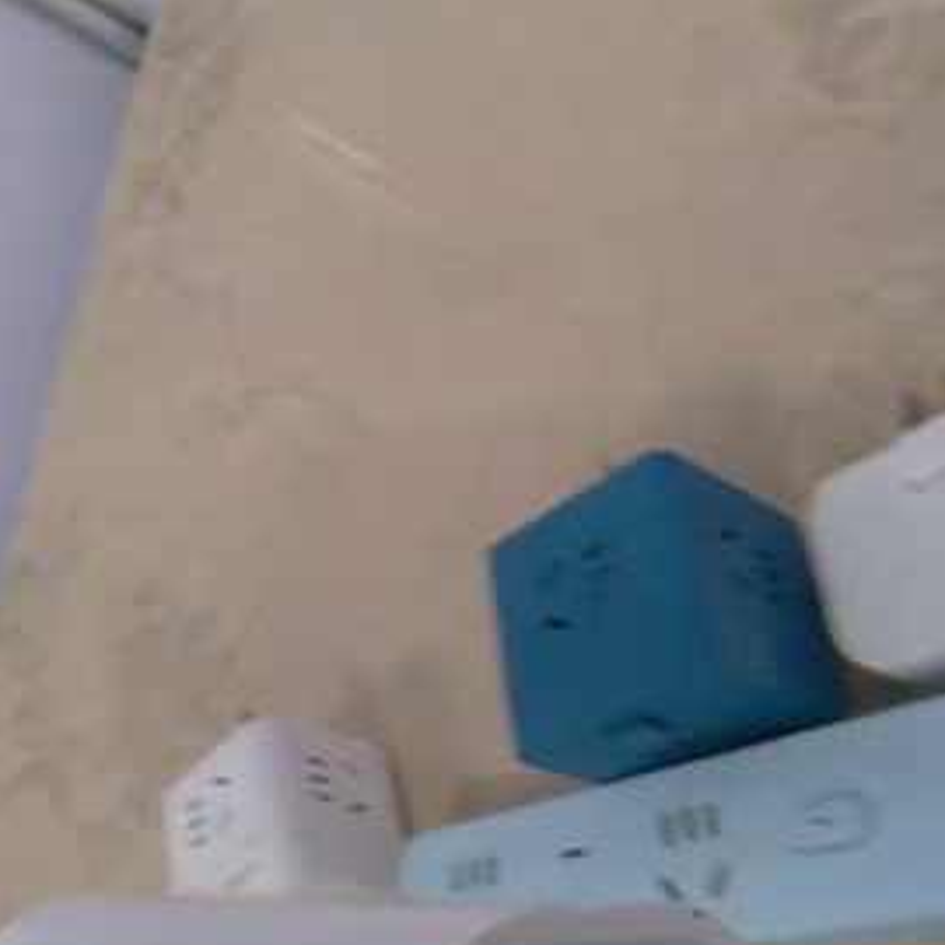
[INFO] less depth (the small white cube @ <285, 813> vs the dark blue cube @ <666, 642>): dark blue cube
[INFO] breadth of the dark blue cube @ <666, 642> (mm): 76
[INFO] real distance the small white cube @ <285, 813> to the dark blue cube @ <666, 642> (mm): 143
